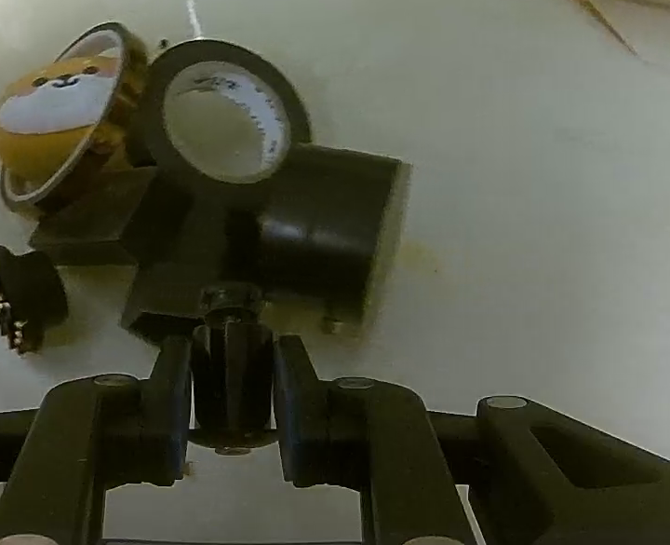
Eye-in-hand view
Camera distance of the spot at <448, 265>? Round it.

around 27 cm

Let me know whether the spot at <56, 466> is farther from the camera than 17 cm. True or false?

false

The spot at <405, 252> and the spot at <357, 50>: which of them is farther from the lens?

the spot at <357, 50>

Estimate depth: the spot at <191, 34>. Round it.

around 32 cm

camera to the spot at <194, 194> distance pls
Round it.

around 24 cm

